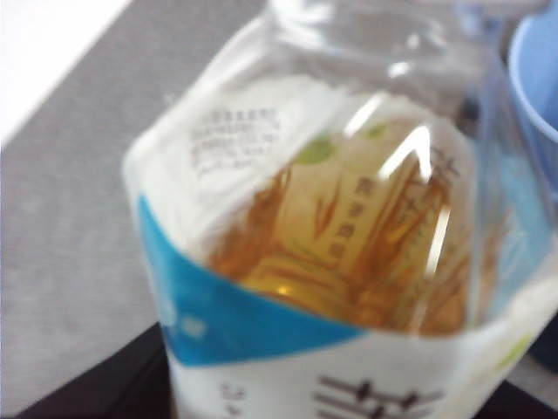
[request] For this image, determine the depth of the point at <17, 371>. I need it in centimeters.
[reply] Its depth is about 43.3 cm.
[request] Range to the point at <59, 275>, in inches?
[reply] About 17.4 in.
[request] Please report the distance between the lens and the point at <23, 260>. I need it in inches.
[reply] 19.2 in, roughly.
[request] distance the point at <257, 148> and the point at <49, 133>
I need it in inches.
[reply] Looks like 17.9 in.
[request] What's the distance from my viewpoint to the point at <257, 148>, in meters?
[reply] I'd say 0.227 m.
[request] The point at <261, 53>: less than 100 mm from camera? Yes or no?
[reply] no
